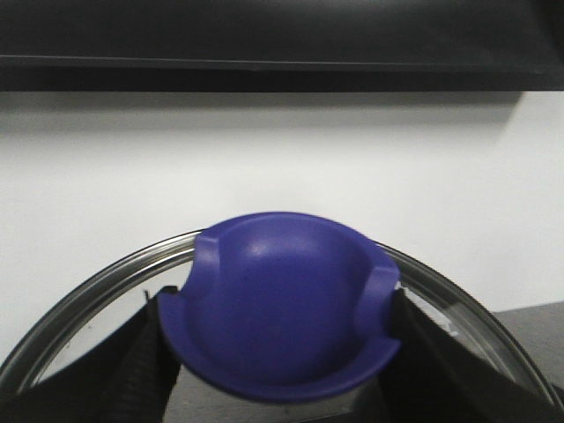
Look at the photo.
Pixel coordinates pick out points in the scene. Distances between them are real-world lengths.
pixel column 395, row 49 ↔ pixel column 101, row 142 distance	0.255 m
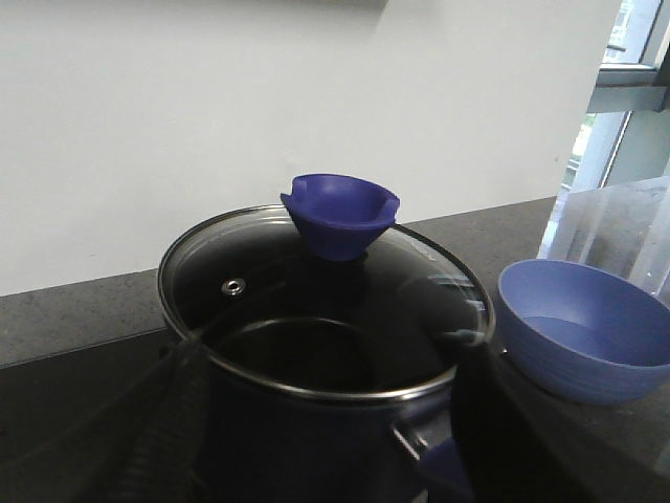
pixel column 198, row 106 ↔ pixel column 34, row 122 distance	0.128 m
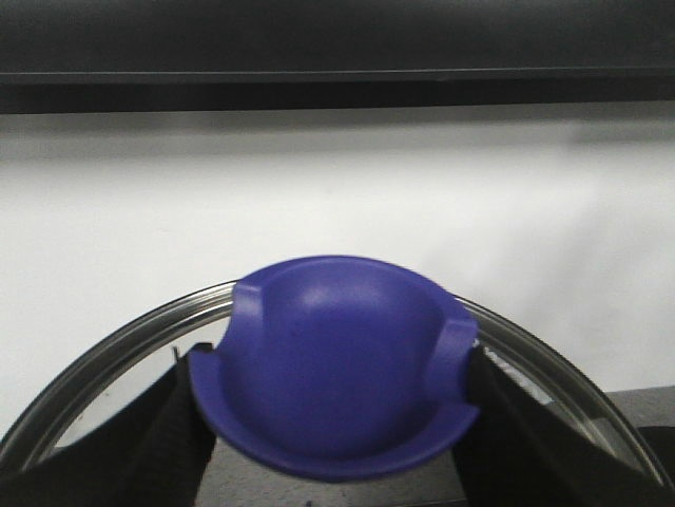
pixel column 370, row 297 ↔ pixel column 406, row 351 distance	0.017 m
